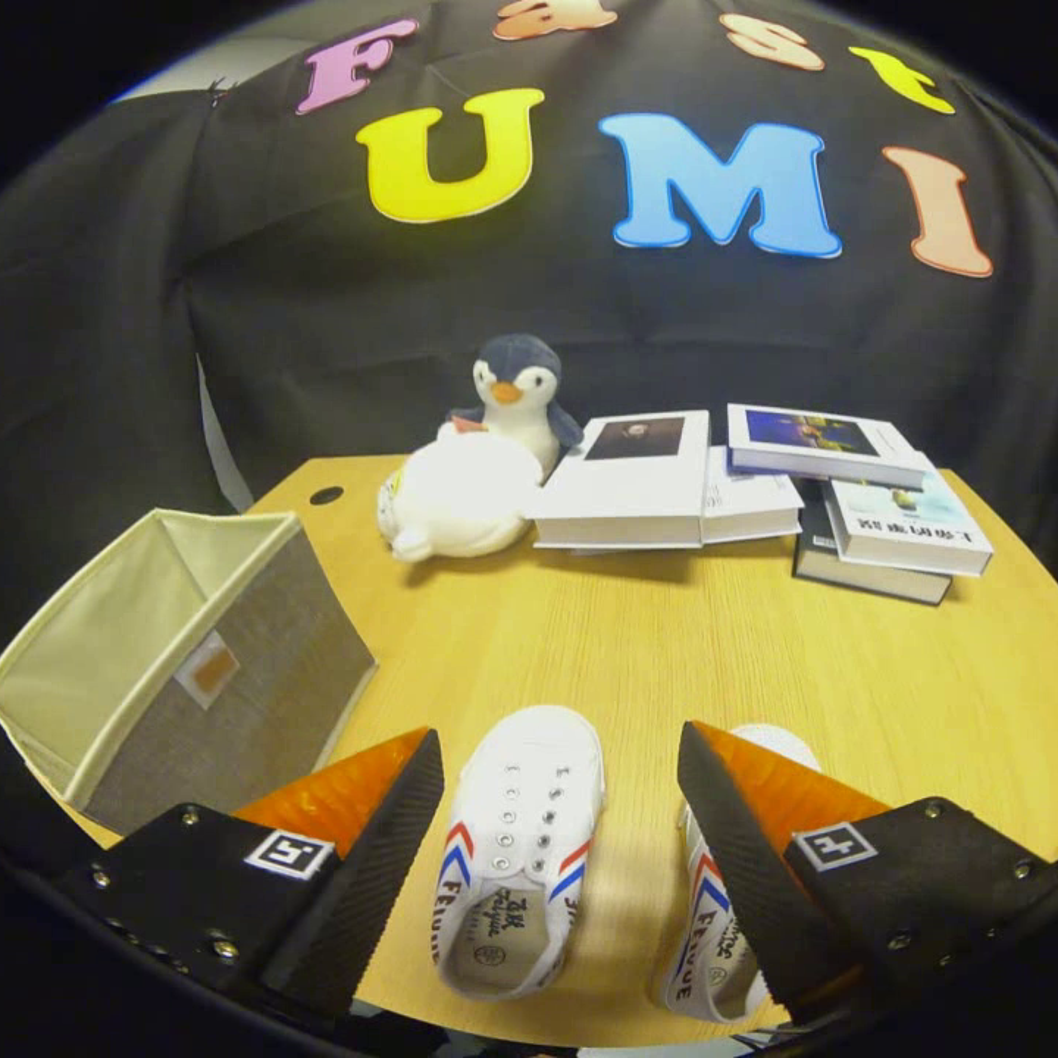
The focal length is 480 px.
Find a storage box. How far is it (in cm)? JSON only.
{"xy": [169, 692], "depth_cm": 17.0}
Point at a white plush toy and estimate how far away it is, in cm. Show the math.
Pixel: (457, 494)
Endpoints: (378, 502), (538, 486)
Span in pixels = √((538 − 378)² + (502 − 486)²) = 161 px
Physical span ≈ 16.9 cm
Depth = focal length × physical span / span in pixels = 480 × 16.9 / 161 = 50.4 cm
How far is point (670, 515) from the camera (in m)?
0.398
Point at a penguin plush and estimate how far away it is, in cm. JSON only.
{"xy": [516, 369], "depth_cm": 50.6}
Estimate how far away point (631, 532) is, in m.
0.431
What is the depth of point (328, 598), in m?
0.312
